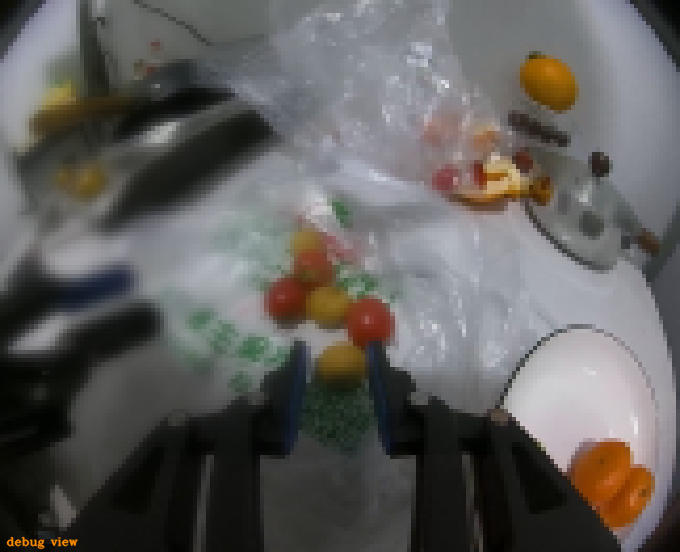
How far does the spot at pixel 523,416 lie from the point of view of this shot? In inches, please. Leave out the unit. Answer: 4
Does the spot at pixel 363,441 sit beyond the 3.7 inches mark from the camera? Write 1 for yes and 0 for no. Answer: 1
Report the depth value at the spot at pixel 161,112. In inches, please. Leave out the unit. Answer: 10
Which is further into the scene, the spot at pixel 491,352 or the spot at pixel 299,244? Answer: spot at pixel 299,244
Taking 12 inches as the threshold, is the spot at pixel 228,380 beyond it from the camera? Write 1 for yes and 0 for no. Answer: 0
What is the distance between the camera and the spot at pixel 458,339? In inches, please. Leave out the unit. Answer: 6
